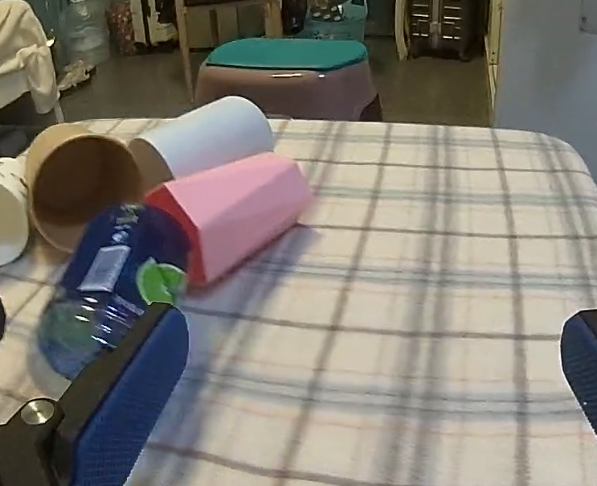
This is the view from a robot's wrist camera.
(1) Measure the plaid-covered table located at (457,243) to the spot at pixel (98,326), straight line. [millimeters]
Solution: 225 millimeters
(2) Are the camera and the spot at pixel (131,4) separated by more than 2000 millimeters? Yes or no?
Solution: yes
(3) Distance from camera to the spot at pixel (194,156): does it exceed 200 millimeters? Yes or no?
Solution: yes
(4) Distance from the brown paper cup located at (79,190) to the blue plastic bottle located at (104,296)? [millimeters]
Solution: 217 millimeters
(5) which one is more distant the blue plastic bottle located at (104,296) or the plaid-covered table located at (457,243)
Solution: the plaid-covered table
(6) What's the depth to the spot at pixel (400,45)? [millimeters]
Solution: 2256 millimeters
(7) Please identify which of the brown paper cup located at (79,190) and the spot at pixel (98,326) is nearest the camera.
Solution: the spot at pixel (98,326)
(8) How much distance separates the camera from the spot at pixel (537,170)? [millimeters]
Solution: 373 millimeters
